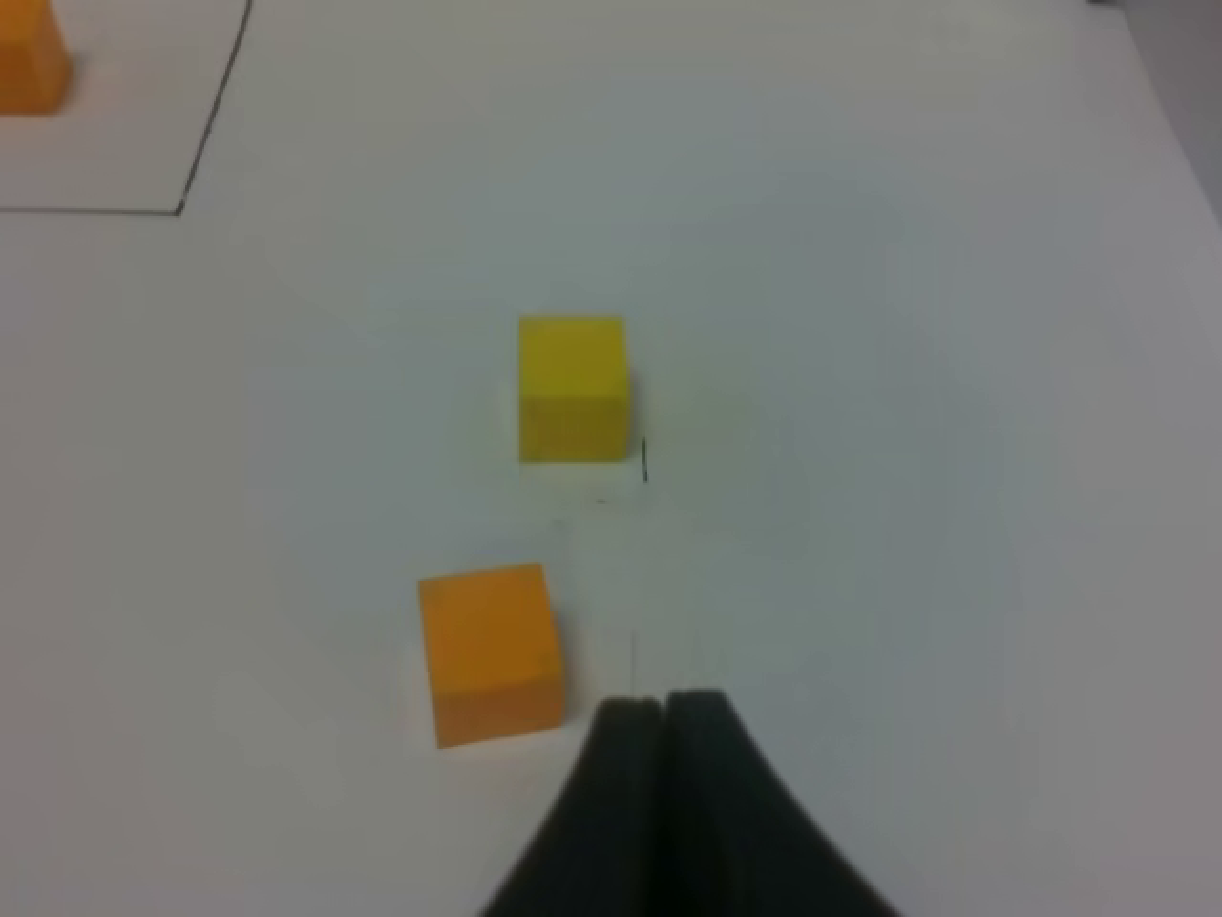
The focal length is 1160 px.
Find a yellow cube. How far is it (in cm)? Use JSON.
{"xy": [571, 388], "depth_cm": 42.2}
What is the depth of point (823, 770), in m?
0.379
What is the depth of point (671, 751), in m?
0.102
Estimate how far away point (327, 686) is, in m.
0.383
